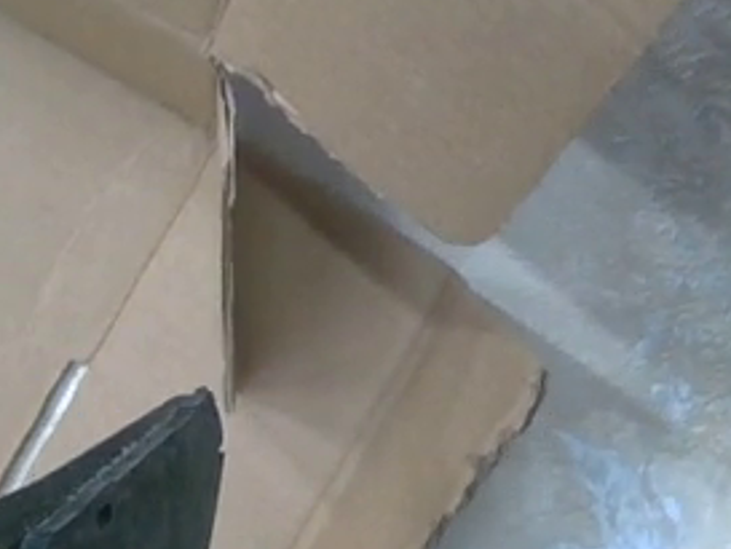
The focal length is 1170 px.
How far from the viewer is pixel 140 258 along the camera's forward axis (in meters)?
0.25

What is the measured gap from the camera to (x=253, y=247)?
24.6 centimetres

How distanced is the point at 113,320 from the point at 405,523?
0.07 metres

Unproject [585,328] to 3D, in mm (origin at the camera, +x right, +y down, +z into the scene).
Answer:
(45, 11, 236)

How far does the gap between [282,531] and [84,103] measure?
0.327 feet

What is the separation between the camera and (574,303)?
237mm

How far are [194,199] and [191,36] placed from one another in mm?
64

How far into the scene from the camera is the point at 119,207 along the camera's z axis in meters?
0.25

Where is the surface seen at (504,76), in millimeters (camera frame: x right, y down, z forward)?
(19, -27, 156)

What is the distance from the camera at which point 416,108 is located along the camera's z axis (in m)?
0.17

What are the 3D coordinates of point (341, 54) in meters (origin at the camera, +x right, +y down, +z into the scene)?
(-0.003, -0.033, 0.173)

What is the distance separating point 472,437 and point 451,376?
1.3 cm

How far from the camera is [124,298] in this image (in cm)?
25.4

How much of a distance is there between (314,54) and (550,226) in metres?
0.08

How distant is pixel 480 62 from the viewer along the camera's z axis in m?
0.16

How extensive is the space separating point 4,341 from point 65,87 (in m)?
0.06

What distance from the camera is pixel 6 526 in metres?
0.10

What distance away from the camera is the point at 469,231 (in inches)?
6.92
